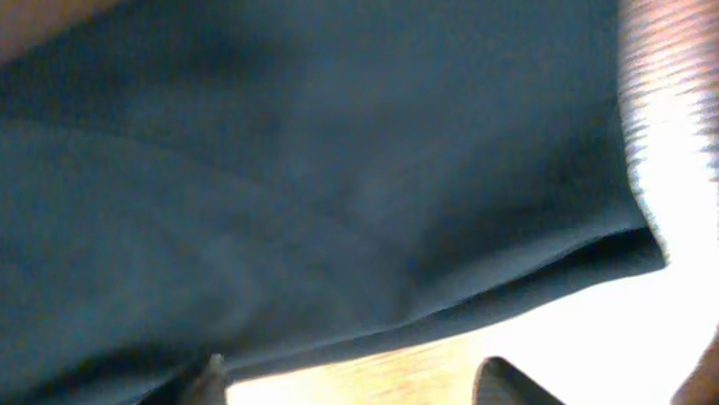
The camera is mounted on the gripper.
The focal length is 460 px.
Please tell me the depth of the spot at (608,7) as seen from the camera. Answer in centimetres. A rough figure will do. Write numbers in words. -> Fourteen centimetres.
Does the spot at (86,151) sit beyond the 10 centimetres mark from the camera? Write 1 for yes and 0 for no. -> 1
In the actual world, the spot at (12,214) is how far from the spot at (86,151)? Answer in centimetres. A rough figure will do. Write numbers in words. -> Five centimetres.
Is the spot at (12,214) nearer the camera than the spot at (674,60), or is it the reverse? -> The spot at (674,60).
Could you estimate how far the spot at (591,154) is from the camera? Answer in centimetres. A rough figure will do. Write numbers in words. -> Sixteen centimetres.
Let me know the depth of the spot at (440,274). Answer in centimetres. A rough figure will do. Write numbers in words. -> Eighteen centimetres.
Checking: how far is the spot at (705,224) from my camera right now? Answer in centimetres. A rough figure will do. Write numbers in words. -> Seventeen centimetres.
